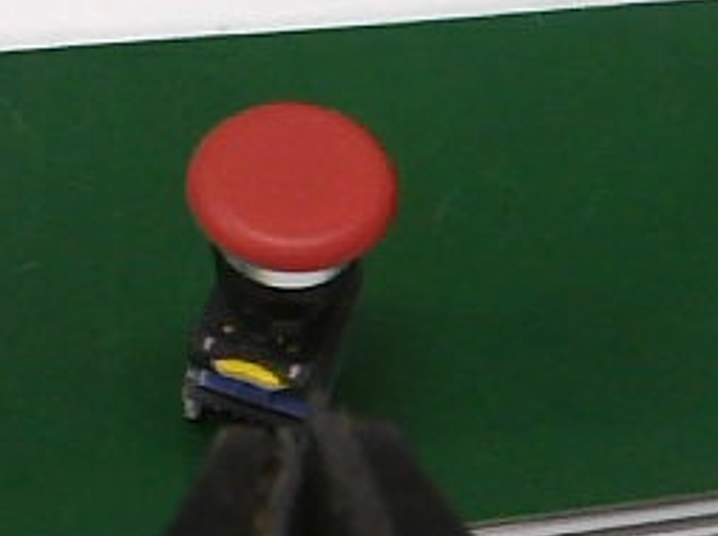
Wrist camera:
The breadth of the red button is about 4 cm.
